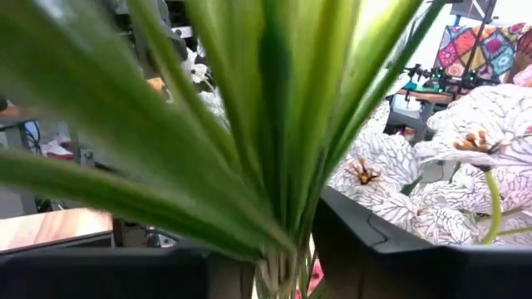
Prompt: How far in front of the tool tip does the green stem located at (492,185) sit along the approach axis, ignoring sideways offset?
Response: 0.7cm

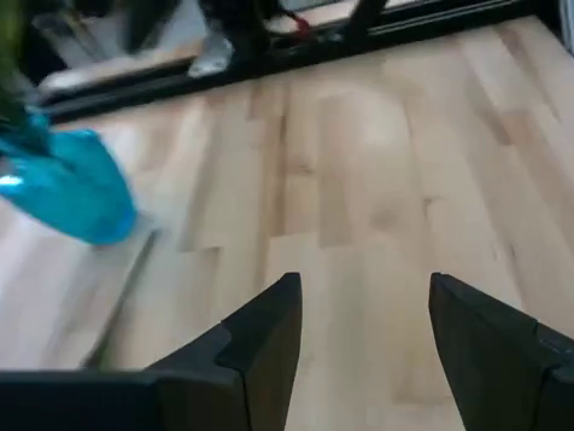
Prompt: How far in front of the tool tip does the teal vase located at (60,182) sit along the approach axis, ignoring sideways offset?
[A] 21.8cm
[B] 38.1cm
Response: [A] 21.8cm

